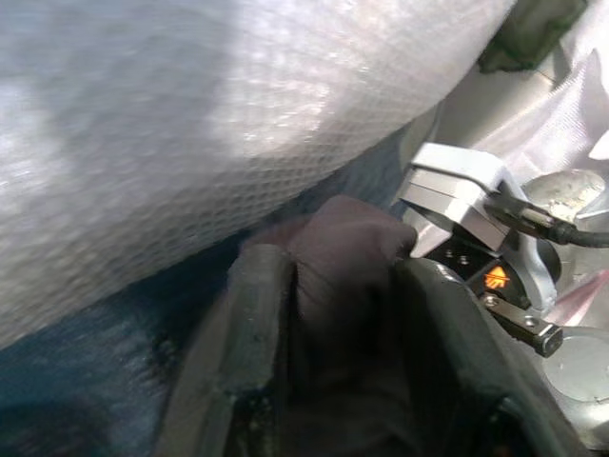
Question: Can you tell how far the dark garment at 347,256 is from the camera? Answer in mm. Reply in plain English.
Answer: In camera coordinates, the dark garment at 347,256 has a depth of 94 millimeters.

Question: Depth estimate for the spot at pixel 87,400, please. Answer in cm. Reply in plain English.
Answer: The spot at pixel 87,400 sits 27.2 centimeters from the camera.

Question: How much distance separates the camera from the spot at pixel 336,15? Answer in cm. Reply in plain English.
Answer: From where the picture was taken, the spot at pixel 336,15 is about 14.2 centimeters away.

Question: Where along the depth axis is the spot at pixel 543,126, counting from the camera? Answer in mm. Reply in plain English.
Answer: The spot at pixel 543,126 appears at a camera distance of 447 millimeters.

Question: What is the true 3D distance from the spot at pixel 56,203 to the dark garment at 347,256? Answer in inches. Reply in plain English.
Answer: distance from the spot at pixel 56,203 to the dark garment at 347,256 is roughly 3.7 inches

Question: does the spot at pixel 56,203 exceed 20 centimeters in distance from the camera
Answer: No

